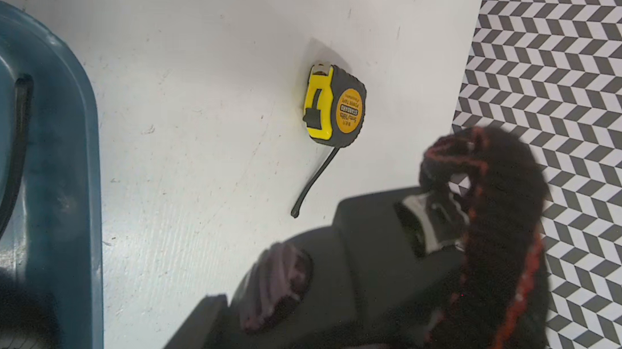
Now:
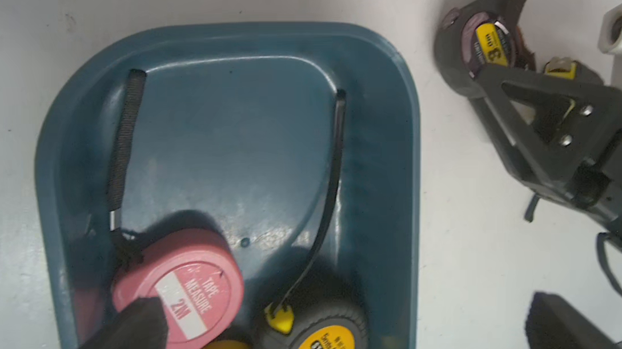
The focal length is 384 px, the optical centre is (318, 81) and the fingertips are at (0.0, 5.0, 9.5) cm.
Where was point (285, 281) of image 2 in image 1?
out of view
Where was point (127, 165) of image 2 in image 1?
out of view
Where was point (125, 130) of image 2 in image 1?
out of view
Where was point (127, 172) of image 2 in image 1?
out of view
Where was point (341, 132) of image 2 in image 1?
[24, 125]
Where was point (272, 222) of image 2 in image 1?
out of view
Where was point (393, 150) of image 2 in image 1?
[74, 148]
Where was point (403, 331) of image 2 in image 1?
out of view
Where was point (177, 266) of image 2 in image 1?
out of view
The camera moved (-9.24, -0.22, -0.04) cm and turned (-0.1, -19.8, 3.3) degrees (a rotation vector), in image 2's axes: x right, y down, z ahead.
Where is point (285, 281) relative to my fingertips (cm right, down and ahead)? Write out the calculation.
Same point in image 1: out of view, so can't triangulate
Depth by eye ≈ 24.5 cm
Right of the camera ≈ -2.2 cm
Down from the camera ≈ 12.0 cm
From the fingertips = (right, down, depth) - fingertips = (-2.2, 12.0, 24.5) - (0.0, 5.0, 9.5) = (-2.2, 7.0, 15.0) cm
Between the fingers? no
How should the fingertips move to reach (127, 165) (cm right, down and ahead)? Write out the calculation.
Same point in image 1: out of view, so can't triangulate
Depth by eye ≈ 19.5 cm
Right of the camera ≈ -9.8 cm
Down from the camera ≈ 4.0 cm
From the fingertips = (right, down, depth) - fingertips = (-9.8, 4.0, 19.5) - (0.0, 5.0, 9.5) = (-9.8, -1.0, 10.0) cm
Between the fingers? no
